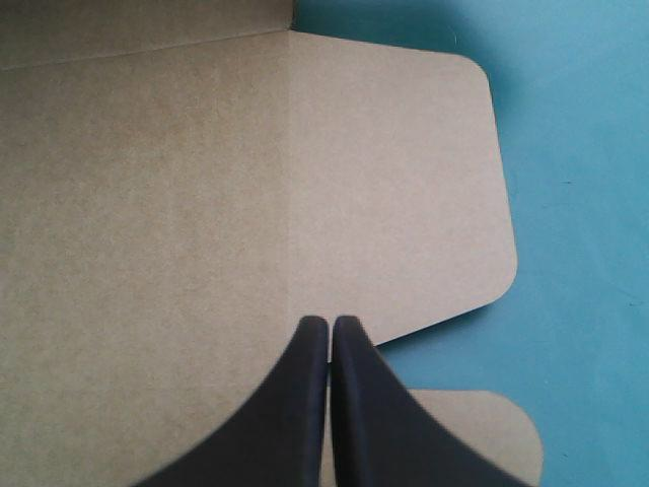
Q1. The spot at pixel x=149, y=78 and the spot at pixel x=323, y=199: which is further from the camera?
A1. the spot at pixel x=149, y=78

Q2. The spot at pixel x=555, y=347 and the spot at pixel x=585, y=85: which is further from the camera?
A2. the spot at pixel x=585, y=85

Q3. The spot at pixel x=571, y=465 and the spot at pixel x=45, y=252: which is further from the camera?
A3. the spot at pixel x=45, y=252

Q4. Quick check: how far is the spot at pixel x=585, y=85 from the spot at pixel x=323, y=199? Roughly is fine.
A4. 15 cm

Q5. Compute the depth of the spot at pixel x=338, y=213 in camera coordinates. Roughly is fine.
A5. 24 cm

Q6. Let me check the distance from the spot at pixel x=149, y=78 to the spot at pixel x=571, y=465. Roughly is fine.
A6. 28 cm

